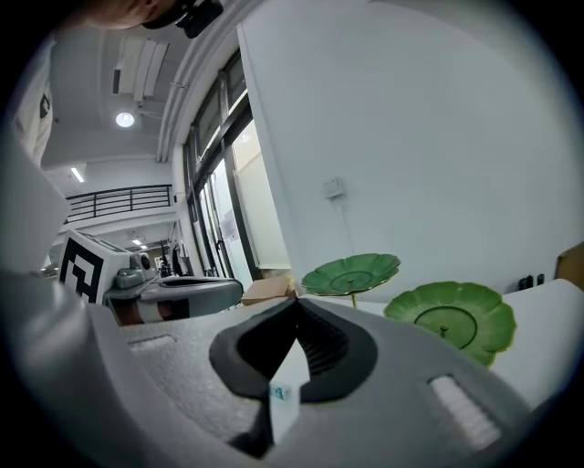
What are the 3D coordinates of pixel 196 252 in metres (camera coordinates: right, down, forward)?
(-2.592, 0.589, 3.189)

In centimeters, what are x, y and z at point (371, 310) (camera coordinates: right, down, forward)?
(28.9, 29.8, 43.3)

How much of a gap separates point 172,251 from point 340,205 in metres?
4.082

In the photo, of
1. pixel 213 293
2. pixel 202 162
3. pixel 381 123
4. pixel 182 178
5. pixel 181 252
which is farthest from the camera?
pixel 182 178

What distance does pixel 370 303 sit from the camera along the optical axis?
1.555 feet

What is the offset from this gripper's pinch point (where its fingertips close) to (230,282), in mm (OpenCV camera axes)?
(-61, 3, 27)

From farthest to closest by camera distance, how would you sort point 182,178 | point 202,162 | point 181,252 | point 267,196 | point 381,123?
1. point 182,178
2. point 181,252
3. point 202,162
4. point 267,196
5. point 381,123

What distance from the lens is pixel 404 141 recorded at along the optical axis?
38.6cm

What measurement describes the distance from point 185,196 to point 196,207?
3.932 feet

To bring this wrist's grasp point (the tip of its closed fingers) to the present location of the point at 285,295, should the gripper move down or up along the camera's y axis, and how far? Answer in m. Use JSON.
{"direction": "down", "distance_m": 0.295}

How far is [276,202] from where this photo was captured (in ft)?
2.627

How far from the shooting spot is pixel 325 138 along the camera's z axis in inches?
22.69

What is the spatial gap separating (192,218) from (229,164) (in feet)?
8.234

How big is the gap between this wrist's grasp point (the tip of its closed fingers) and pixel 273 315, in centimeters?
3.1

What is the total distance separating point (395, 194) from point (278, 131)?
0.719 metres

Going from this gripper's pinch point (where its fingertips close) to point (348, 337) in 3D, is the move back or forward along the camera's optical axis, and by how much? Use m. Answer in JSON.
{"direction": "back", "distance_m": 0.052}

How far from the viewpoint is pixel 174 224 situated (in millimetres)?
3309

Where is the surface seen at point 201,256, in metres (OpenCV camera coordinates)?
(-2.489, 0.691, 3.245)

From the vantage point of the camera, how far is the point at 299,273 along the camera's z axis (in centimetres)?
78.5

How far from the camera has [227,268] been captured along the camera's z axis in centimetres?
210.7

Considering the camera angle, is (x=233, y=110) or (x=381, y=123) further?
(x=233, y=110)

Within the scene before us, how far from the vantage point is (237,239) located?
1776 mm

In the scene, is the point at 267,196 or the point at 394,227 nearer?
the point at 394,227

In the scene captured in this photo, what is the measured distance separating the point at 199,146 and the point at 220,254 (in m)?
2.581

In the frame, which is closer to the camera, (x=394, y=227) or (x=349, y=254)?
(x=394, y=227)

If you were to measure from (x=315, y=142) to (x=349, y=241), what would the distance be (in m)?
0.510

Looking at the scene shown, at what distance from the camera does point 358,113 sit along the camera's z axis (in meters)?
0.461
